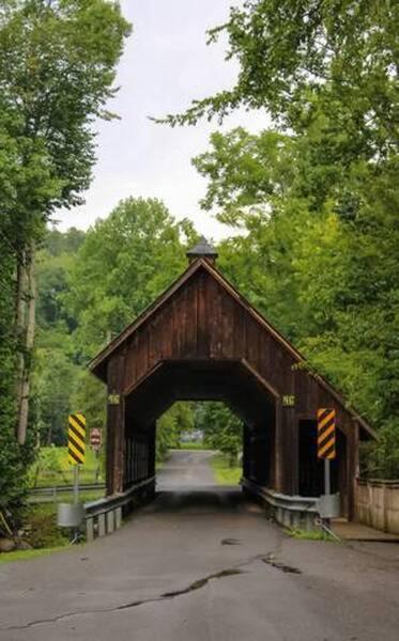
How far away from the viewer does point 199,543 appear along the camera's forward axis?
15.5m

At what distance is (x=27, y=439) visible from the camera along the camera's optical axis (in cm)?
2262

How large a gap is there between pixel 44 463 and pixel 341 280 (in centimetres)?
2391

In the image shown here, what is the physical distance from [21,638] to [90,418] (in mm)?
41674

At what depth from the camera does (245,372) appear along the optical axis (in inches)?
893

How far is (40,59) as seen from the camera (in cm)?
2212

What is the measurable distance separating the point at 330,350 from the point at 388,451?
544 cm

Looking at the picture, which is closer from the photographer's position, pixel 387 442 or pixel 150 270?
pixel 387 442

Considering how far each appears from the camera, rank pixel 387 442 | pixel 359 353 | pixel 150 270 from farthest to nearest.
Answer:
1. pixel 150 270
2. pixel 387 442
3. pixel 359 353

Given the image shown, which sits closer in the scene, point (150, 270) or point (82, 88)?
point (82, 88)

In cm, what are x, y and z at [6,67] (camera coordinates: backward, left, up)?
(-2192, 521, 685)

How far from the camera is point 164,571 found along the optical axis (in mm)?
11531

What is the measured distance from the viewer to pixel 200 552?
1386cm

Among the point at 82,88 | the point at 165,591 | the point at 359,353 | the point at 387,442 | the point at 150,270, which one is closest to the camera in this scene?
the point at 165,591

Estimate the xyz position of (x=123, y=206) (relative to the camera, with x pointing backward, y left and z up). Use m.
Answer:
(-59.91, 5.62, 8.43)

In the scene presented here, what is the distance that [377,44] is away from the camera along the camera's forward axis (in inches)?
451

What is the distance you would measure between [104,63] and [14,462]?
1176 centimetres

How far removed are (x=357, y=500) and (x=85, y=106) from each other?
13353mm

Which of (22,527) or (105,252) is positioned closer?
(22,527)

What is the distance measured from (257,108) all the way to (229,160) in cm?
2621

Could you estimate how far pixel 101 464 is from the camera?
49312mm

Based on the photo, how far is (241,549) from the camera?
14.4 meters

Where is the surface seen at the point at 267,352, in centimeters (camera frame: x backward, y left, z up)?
(-2127, -180, -83)
